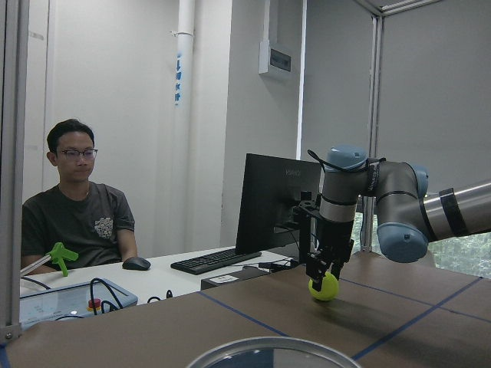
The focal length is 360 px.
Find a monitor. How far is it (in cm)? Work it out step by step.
Position in the image: (275, 180)
Edges: (273, 248), (284, 158)
Apparent size = √((284 - 273)² + (248 - 158)²) = 91 px
Physical size ≈ 31.7 cm
Distance = focal length × physical size / apparent size = 360 × 31.7 / 91 = 125.4 cm
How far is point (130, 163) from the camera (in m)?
2.716
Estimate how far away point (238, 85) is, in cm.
256.0
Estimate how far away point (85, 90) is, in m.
2.456
